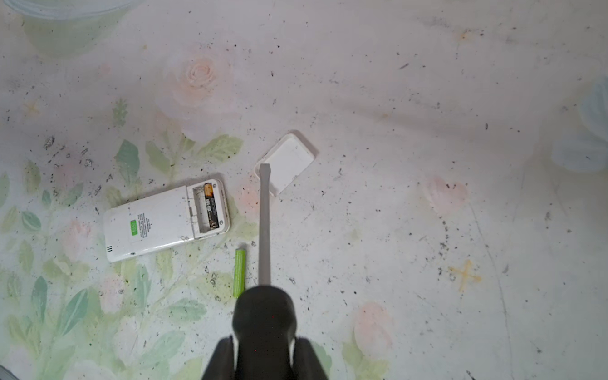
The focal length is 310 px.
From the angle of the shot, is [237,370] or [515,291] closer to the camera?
[237,370]

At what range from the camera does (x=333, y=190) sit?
0.994 ft

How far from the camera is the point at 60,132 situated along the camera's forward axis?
346 millimetres

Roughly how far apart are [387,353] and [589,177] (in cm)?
21.6

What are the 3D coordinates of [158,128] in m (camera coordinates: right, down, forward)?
(-0.171, -0.067, 0.333)

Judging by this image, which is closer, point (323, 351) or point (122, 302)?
point (323, 351)

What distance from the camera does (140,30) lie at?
1.167 ft

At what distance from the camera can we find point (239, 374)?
0.074m

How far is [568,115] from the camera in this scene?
0.964 ft

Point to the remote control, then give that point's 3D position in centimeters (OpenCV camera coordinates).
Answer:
(156,227), at (-15.3, 3.6, 29.8)

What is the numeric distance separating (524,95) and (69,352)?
512 millimetres

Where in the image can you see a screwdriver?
(264,222)

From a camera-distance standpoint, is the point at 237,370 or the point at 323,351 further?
the point at 323,351

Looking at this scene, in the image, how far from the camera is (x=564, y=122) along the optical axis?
0.962ft

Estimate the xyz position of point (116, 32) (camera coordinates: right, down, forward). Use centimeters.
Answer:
(-24.3, -19.1, 35.9)

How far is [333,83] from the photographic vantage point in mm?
319

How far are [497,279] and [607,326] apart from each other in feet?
0.250

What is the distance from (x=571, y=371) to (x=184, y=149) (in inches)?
15.08

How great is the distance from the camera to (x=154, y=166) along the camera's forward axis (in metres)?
0.327
